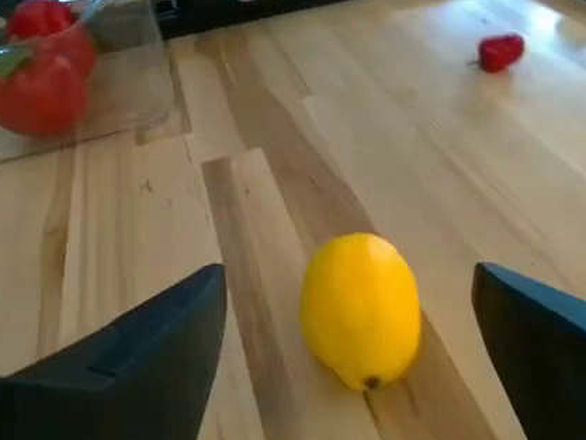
From the end effector fingertips to the tomato at <33, 86> it is 30.4cm.
Measured sideways from the fingers, the position of the yellow lemon is 0.7cm to the right.
As far as I can tell, the yellow lemon is 17.7cm from the camera.
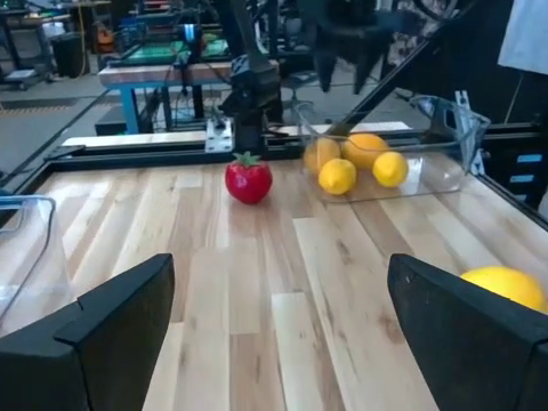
From the end effector fingertips to the yellow lemon at <337, 176> it is 44.4cm.
Measured sideways from the fingers, the position of the tomato at <248, 177> is 1.7cm to the left.
As far as I can tell, the tomato at <248, 177> is 51.8cm from the camera.
